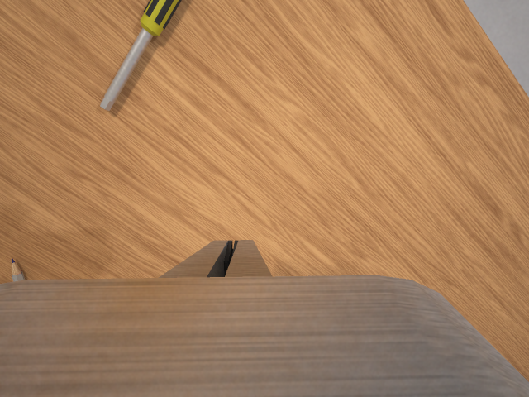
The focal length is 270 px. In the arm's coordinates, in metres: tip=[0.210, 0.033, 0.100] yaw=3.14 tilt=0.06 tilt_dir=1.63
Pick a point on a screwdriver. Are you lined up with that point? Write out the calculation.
Screwdriver: at (151, 28)
Where the gripper would land: (246, 157)
Gap right in the picture ≈ -0.074 m
Gap up in the picture ≈ 0.110 m
Picture right, in the arm's axes = (cos(yaw), sin(yaw)) = (cos(3.14), sin(3.14)) = (-1.000, 0.002)
Picture up, in the arm's axes = (-sin(yaw), cos(yaw)) = (-0.002, -1.000)
Move = gap right × picture right + gap up × picture up = -0.074 × (-1.000, 0.002) + 0.110 × (-0.002, -1.000) = (0.074, -0.110) m
Goal = tip + move = (0.210, 0.033) + (0.074, -0.110) = (0.284, -0.077) m
Length of the move = √(0.074² + (-0.110)²) = 0.133 m
Lined up (within 0.02 m)? 0.133 ≥ 0.02, so no
